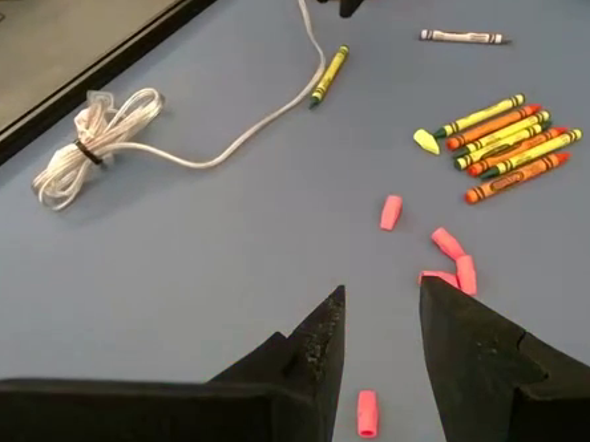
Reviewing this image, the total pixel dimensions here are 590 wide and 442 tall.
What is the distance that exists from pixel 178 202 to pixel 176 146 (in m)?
0.066

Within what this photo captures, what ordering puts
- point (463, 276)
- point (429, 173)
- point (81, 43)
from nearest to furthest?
point (463, 276)
point (429, 173)
point (81, 43)

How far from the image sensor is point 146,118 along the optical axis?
1.336 ft

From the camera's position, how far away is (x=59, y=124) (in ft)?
1.484

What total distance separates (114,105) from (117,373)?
0.277m

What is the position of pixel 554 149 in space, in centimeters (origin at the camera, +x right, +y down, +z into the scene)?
(20.6, -5.7, 32.3)

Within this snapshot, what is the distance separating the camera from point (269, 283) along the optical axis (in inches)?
12.08

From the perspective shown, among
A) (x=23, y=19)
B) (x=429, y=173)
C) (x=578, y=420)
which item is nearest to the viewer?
(x=578, y=420)

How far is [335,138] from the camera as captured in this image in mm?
372

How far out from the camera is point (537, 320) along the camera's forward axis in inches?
10.13

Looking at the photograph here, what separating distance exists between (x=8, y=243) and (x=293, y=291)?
0.803ft

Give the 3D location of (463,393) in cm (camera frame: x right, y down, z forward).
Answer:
(3.0, 3.1, 7.4)

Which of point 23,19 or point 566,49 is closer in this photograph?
point 566,49

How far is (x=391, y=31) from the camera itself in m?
0.446

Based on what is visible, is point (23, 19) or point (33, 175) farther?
point (23, 19)

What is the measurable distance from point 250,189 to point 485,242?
18.7cm

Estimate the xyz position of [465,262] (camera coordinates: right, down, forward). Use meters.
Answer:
(0.114, 0.027, 0.277)

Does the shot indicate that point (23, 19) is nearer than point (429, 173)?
No

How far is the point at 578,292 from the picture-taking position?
0.858 feet

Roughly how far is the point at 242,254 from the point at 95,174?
0.170 meters

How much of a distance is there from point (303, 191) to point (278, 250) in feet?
0.182

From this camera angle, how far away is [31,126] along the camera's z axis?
0.440 metres

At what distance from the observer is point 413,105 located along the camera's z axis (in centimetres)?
37.9
